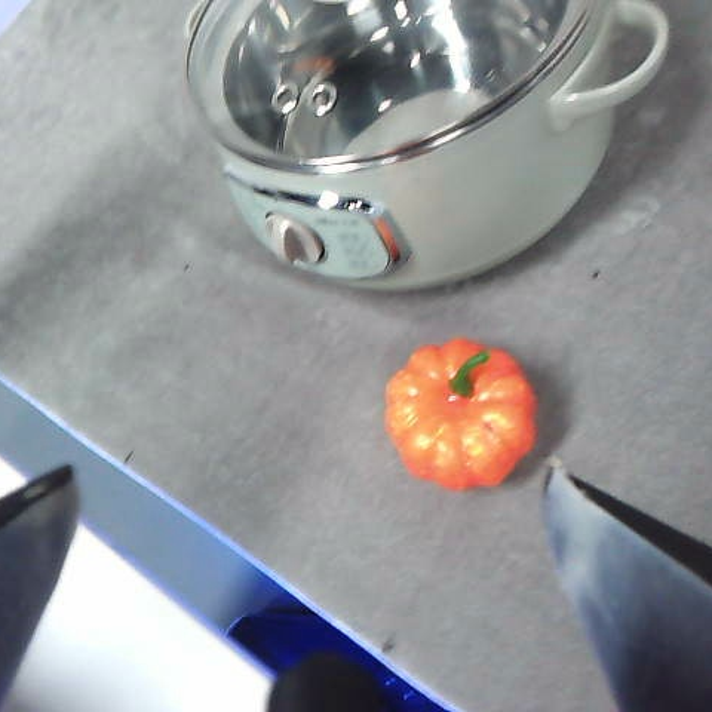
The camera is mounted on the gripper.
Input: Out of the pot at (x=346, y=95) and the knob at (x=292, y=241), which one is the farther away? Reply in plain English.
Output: Depth comparison of the pot at (x=346, y=95) and the knob at (x=292, y=241): the farther is the pot.
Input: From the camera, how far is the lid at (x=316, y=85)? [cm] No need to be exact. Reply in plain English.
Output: The range from the camera to the lid at (x=316, y=85) is 49 cm.
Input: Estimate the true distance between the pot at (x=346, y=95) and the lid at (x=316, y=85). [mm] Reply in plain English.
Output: The actual distance between the pot at (x=346, y=95) and the lid at (x=316, y=85) is close to 25 mm.
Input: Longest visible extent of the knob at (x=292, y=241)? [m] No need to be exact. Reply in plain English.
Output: Judging from the image, the knob at (x=292, y=241) is about 0.04 m long.
